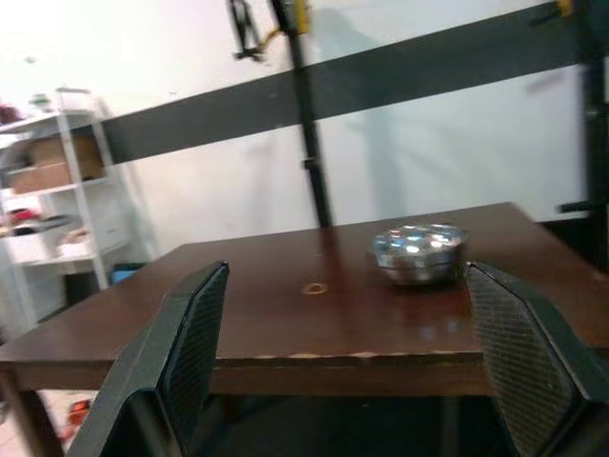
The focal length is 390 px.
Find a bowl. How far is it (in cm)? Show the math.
Pixel: (418, 251)
Edges: (373, 254), (464, 254)
Size in pixels = 464 - 373 = 91 px
True size ≈ 13.4 cm
Depth = focal length · true size / size in pixels = 390 · 13.4 / 91 = 57.4 cm
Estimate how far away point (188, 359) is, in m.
0.078
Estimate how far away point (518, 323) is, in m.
0.083
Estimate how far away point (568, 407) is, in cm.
6.7
